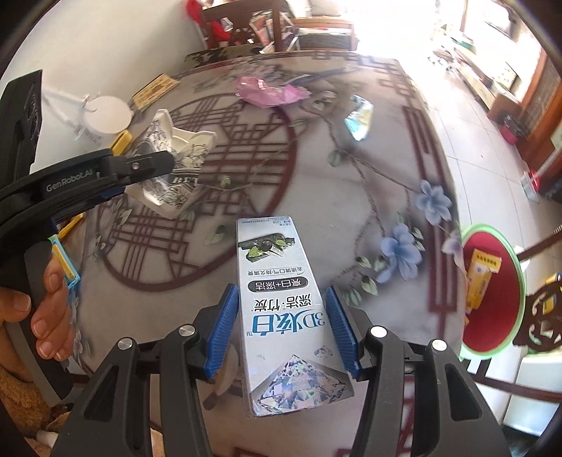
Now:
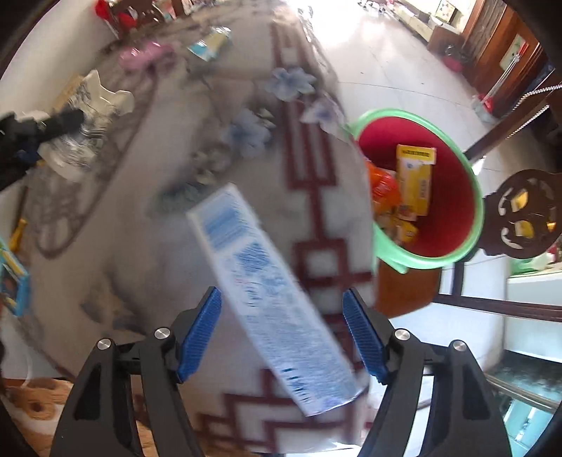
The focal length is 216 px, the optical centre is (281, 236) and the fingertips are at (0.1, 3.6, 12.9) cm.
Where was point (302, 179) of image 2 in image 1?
[437, 304]
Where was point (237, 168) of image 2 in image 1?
[394, 283]
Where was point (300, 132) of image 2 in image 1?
[441, 260]
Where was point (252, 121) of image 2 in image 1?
[409, 240]
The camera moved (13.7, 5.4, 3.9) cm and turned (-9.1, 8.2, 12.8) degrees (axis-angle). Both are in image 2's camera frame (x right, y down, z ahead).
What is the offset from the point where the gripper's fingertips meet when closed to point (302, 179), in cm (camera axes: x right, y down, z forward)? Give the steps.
Same point in image 1: (437, 304)
Lens distortion: too large to triangulate
Depth by eye ≈ 17.7 cm
Right of the camera ≈ 1.8 cm
Down from the camera ≈ -4.8 cm
From the fingertips = (right, down, depth) - fingertips = (1.8, -4.8, 17.7) - (0.1, 3.6, 12.9) = (1.7, -8.4, 4.8) cm
Between the fingers? no
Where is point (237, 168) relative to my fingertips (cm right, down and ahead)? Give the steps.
Same point in image 1: (394, 283)
Lens distortion: too large to triangulate
Depth by eye ≈ 18.5 cm
Right of the camera ≈ -3.9 cm
Down from the camera ≈ -6.1 cm
From the fingertips = (right, down, depth) - fingertips = (-3.9, -6.1, 18.5) - (0.1, 3.6, 12.9) = (-4.0, -9.7, 5.6) cm
Between the fingers? no
